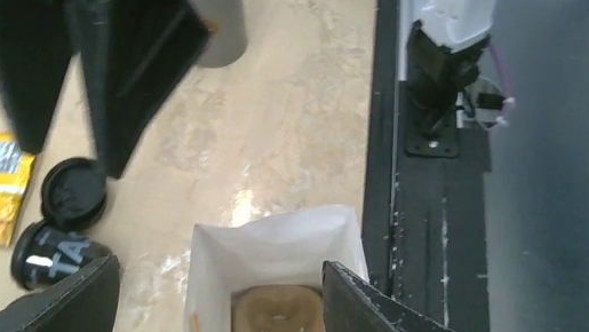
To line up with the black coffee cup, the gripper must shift left.
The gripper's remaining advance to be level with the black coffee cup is 21.5 cm.
